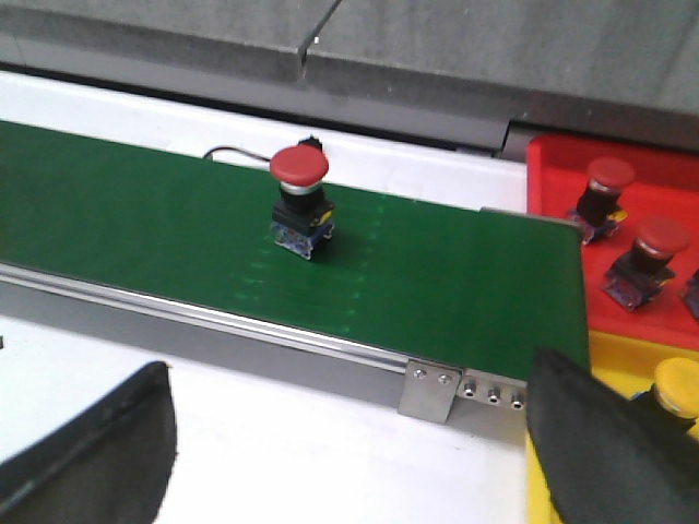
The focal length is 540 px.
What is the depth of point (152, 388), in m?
0.101
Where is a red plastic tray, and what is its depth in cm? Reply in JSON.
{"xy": [666, 186], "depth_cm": 55.4}
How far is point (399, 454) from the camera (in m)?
0.361
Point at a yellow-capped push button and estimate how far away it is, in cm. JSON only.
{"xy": [675, 373], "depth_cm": 32.0}
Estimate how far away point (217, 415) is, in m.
0.376
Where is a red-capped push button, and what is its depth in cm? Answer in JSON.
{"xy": [301, 166], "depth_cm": 34.2}
